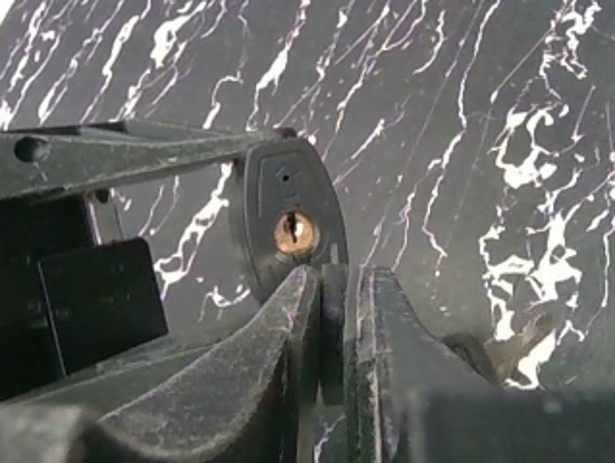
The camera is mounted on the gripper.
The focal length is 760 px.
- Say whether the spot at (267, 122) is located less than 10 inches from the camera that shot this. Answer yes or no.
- No.
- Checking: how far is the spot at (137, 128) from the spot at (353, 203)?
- Roughly 5.7 inches.
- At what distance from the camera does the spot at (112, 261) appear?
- Roughly 11.1 inches.
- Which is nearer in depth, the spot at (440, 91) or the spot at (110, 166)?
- The spot at (110, 166).
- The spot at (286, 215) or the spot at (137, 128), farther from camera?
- The spot at (137, 128).
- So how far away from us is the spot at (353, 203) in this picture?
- Roughly 15.7 inches.
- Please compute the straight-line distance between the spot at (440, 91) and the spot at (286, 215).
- Roughly 7.7 inches.
